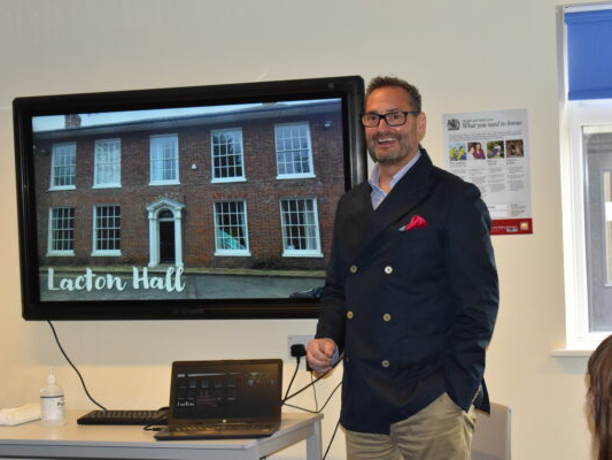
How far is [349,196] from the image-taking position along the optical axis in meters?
2.87

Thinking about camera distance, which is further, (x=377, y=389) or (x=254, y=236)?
(x=254, y=236)

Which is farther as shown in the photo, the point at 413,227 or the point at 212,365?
the point at 212,365

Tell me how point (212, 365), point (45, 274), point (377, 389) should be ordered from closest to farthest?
point (377, 389)
point (212, 365)
point (45, 274)

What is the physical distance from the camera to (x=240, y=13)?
372cm

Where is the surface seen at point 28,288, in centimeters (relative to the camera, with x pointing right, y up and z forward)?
(-122, -25, 378)

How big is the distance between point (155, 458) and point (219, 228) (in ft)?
3.40

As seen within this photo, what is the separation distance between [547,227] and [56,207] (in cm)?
207

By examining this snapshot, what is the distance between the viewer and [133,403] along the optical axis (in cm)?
377

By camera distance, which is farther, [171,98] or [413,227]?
[171,98]

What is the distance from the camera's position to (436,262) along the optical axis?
2578mm

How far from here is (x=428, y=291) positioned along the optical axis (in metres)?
2.56

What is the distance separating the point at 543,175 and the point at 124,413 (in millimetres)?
1902

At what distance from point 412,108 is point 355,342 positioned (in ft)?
2.49

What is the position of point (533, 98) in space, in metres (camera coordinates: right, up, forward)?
(0.90, 0.52, 3.45)

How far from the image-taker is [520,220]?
344 centimetres

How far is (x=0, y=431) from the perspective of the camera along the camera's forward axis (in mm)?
3245

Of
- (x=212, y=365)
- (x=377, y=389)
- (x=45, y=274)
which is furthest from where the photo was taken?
(x=45, y=274)

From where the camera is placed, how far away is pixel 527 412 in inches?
135

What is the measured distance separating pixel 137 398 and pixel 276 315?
2.44ft

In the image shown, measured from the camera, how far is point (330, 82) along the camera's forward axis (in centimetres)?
352

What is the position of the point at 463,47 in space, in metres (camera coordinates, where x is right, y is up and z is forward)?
(0.64, 0.74, 3.52)

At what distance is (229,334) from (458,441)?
1441 millimetres
